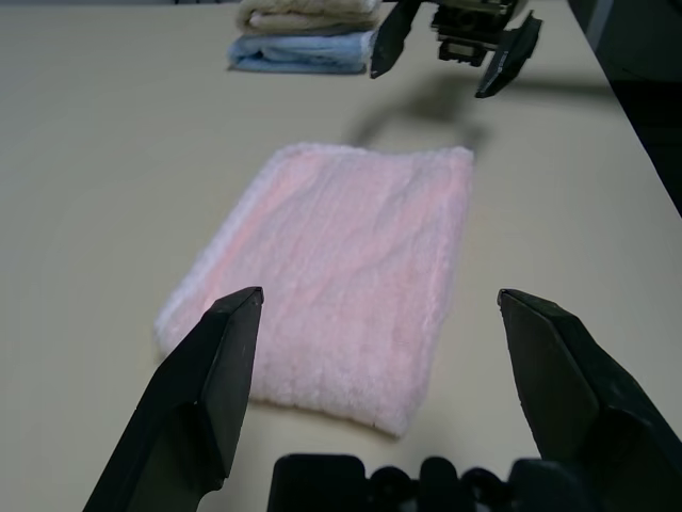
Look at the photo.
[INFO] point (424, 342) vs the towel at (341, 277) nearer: point (424, 342)
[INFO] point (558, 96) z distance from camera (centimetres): 40.4
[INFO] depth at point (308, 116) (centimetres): 40.8
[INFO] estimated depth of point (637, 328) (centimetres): 21.3
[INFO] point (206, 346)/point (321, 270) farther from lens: point (321, 270)
